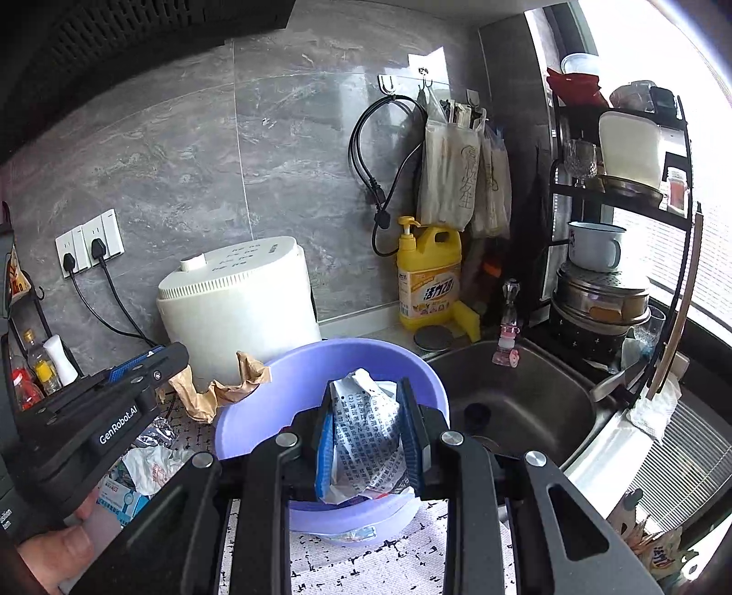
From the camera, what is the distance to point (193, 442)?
36.5 centimetres

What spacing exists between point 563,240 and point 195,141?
77.1cm

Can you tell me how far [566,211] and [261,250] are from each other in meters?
0.65

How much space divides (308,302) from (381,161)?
1.100ft

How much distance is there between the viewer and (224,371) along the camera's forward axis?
30.2cm

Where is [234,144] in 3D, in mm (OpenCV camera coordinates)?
(-228, -295, 386)

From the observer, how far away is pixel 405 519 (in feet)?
0.70

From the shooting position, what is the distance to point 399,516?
194 mm

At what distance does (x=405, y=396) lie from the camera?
10.5cm

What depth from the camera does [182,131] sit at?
0.34m

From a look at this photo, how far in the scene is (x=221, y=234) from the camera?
444mm

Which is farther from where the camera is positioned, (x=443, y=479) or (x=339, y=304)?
(x=339, y=304)

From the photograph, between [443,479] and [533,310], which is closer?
[443,479]

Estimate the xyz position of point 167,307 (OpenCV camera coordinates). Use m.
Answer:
(-0.227, -0.007, 0.264)

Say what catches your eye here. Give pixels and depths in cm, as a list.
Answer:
- crumpled printed paper [366, 435]: 9.6 cm
- yellow detergent bottle [428, 279]: 55.1 cm

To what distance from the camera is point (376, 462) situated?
0.305 feet

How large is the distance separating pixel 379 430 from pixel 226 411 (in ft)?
0.61

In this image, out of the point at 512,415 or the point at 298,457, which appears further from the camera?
the point at 512,415
